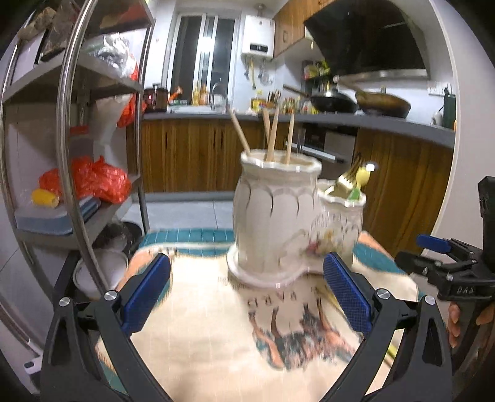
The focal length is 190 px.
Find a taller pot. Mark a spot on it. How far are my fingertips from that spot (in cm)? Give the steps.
Where the fingertips would meet: pixel (244, 252), depth: about 13.1 cm
Taller pot: pixel (275, 198), depth: about 16.6 cm
Ahead = object depth - fingertip depth = 16.6 - 13.1 = 3.5 cm
Right of the fingertips: about 2.7 cm
Down from the fingertips: about -3.8 cm
Straight-line distance = sqrt(ahead^2 + right^2 + down^2) = sqrt(3.5^2 + 2.7^2 + (-3.8)^2) = 5.8 cm
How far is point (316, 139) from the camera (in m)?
0.868
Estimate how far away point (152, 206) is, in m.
1.537
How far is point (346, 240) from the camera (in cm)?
20.0
